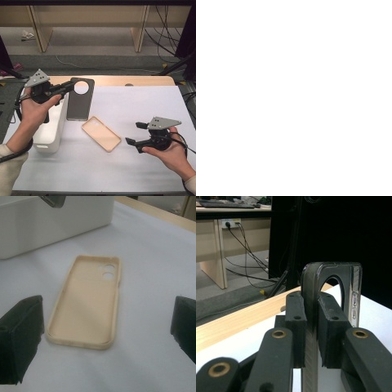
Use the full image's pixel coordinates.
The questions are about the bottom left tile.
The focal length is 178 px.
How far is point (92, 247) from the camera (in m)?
0.345
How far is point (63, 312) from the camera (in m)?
0.238
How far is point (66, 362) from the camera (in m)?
0.192
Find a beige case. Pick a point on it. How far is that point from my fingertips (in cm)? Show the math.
Where the fingertips would meet: pixel (105, 304), depth ~ 11.2 cm
Beige case: pixel (88, 304), depth ~ 24.6 cm
Ahead = object depth - fingertip depth = 24.6 - 11.2 = 13.4 cm
Right of the fingertips ~ -1.2 cm
Down from the fingertips ~ 0.8 cm
Distance = sqrt(ahead**2 + right**2 + down**2) = sqrt(13.4**2 + (-1.2)**2 + 0.8**2) = 13.5 cm
